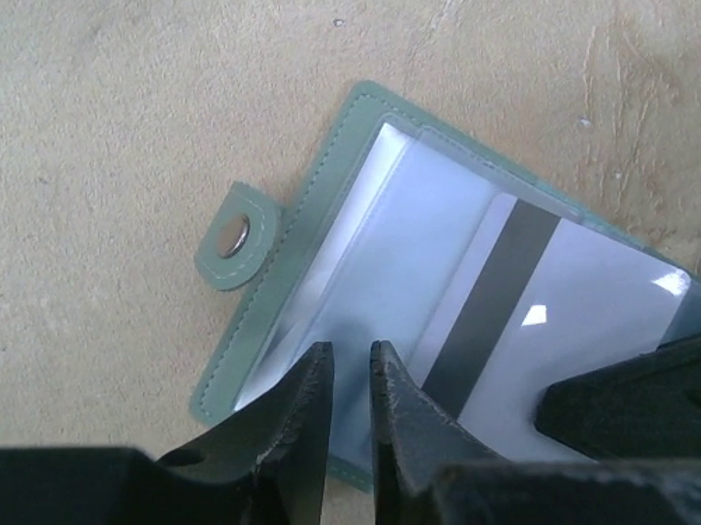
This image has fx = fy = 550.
Q: Give the depth of the spot at pixel x=28, y=116 relative to the camera.
A: 14 centimeters
Q: Give the depth of the spot at pixel x=79, y=289 relative to the camera.
A: 15 centimeters
Q: Give the depth of the spot at pixel x=293, y=392 relative to the camera.
A: 10 centimeters
Q: Give the depth of the spot at pixel x=203, y=220 relative to the camera.
A: 15 centimeters
Q: Give the depth of the spot at pixel x=550, y=107 relative to the camera.
A: 16 centimeters
Q: Give the depth of the spot at pixel x=94, y=451 relative to the camera.
A: 3 centimeters
